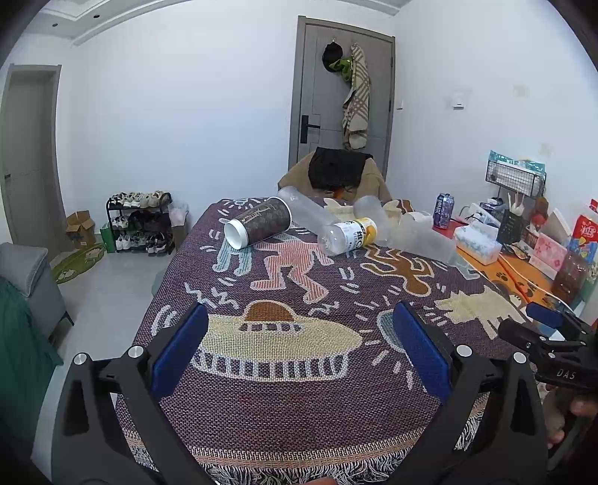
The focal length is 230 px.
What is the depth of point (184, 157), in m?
1.660
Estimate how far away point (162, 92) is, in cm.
136.5
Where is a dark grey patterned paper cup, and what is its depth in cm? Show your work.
Pixel: (268, 219)
Opposite edges: (226, 239), (288, 209)
Size in the image = √((288 - 226)² + (239 - 209)²) = 69 px
Actual size ≈ 15.2 cm
Depth = focal length × actual size / size in the image = 230 × 15.2 / 69 = 50.7 cm
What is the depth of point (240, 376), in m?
0.215
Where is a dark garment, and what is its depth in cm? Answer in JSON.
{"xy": [333, 169], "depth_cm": 114.5}
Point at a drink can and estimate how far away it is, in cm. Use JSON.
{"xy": [445, 202], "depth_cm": 63.5}
